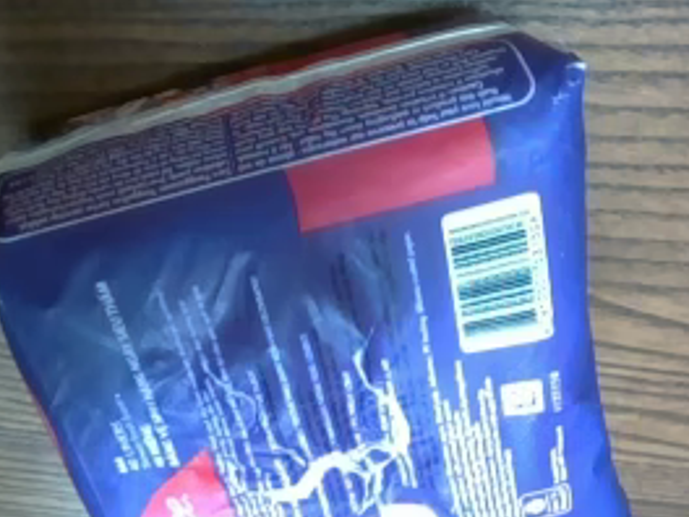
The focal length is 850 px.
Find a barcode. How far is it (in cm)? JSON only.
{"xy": [494, 233], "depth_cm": 16.0}
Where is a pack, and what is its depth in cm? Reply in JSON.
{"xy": [285, 246], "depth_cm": 16.0}
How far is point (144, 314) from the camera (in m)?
0.17
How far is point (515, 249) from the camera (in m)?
0.16
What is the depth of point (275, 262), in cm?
16.1
